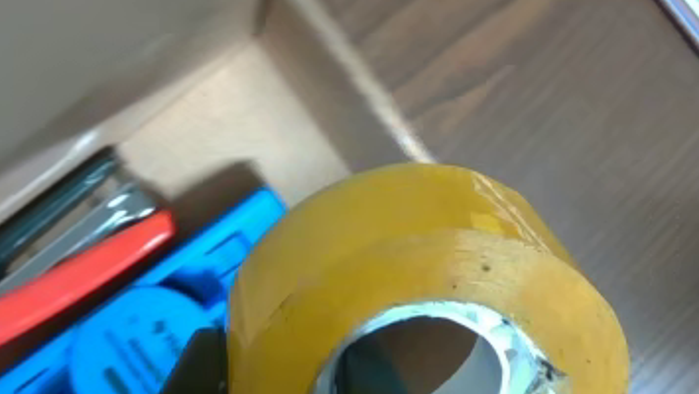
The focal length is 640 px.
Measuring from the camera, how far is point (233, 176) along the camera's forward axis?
0.844 feet

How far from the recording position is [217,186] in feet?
0.840

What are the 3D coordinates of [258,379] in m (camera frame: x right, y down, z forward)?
(-0.011, 0.022, 0.078)

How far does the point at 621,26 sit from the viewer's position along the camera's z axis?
28.8 cm

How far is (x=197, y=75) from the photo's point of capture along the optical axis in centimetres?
23.7

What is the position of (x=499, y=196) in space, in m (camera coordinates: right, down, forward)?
(0.019, 0.000, 0.086)

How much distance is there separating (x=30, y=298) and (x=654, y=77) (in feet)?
0.893

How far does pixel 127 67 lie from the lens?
0.533 feet

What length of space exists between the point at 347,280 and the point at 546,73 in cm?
23.3

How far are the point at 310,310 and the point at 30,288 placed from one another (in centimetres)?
18.1

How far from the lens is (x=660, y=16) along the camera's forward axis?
29.2 cm

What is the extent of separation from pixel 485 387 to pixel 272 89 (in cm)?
18.8

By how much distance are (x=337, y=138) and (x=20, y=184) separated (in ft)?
0.410

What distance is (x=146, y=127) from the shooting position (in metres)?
0.247

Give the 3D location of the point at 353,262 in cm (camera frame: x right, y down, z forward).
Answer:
(0.0, 0.7, 7.5)

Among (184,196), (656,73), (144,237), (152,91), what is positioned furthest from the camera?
(656,73)

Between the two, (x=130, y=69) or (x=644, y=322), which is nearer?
(x=130, y=69)

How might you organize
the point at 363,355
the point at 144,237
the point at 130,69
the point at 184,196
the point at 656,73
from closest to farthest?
1. the point at 363,355
2. the point at 130,69
3. the point at 144,237
4. the point at 184,196
5. the point at 656,73

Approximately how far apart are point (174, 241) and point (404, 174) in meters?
0.184

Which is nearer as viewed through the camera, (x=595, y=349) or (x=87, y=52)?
(x=595, y=349)

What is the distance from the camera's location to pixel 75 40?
0.167 m

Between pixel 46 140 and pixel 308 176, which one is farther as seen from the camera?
pixel 308 176

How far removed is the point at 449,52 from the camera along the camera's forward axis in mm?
273
